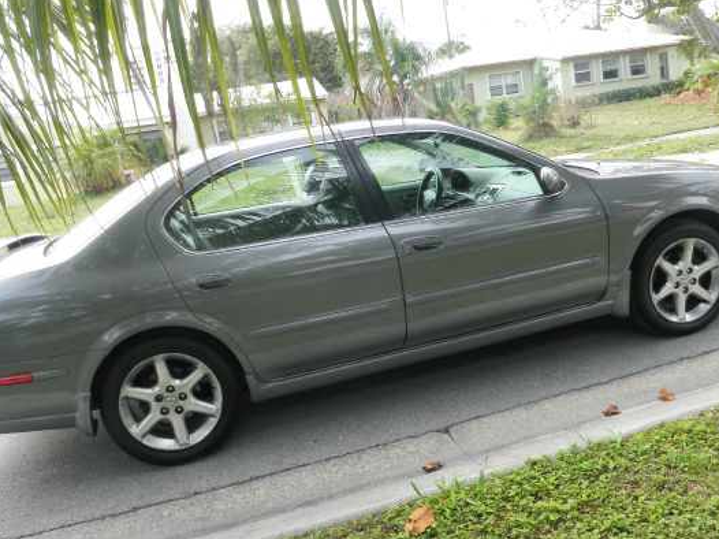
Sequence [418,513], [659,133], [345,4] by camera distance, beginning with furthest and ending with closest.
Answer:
1. [659,133]
2. [418,513]
3. [345,4]

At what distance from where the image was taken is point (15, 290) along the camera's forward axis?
354 cm

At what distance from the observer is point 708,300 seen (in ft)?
15.3

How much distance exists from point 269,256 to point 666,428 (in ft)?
6.89

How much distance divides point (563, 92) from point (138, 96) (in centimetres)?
3849

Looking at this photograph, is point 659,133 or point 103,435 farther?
point 659,133

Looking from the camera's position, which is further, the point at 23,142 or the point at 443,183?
the point at 443,183

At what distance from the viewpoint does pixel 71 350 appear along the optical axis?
356cm

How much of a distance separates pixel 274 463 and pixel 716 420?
2.19 metres

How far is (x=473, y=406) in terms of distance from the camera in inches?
163

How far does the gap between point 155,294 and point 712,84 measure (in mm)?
17587

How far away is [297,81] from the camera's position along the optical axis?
2.55ft

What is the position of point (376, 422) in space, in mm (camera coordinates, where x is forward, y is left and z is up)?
(4129, -98, -872)

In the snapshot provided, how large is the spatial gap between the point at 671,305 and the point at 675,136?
1554cm

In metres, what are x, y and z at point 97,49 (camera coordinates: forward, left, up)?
(0.87, 0.32, 0.27)

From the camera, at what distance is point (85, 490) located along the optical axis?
3827 millimetres

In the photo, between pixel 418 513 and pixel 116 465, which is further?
pixel 116 465

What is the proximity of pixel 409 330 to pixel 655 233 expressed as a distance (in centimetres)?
174

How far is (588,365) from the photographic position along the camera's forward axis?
4.50m

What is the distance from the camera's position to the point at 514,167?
441 cm

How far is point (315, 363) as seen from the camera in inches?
157

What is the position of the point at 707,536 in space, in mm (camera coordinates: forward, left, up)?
(2507, -1206, -926)

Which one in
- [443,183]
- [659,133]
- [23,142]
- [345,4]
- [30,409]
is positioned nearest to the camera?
[345,4]
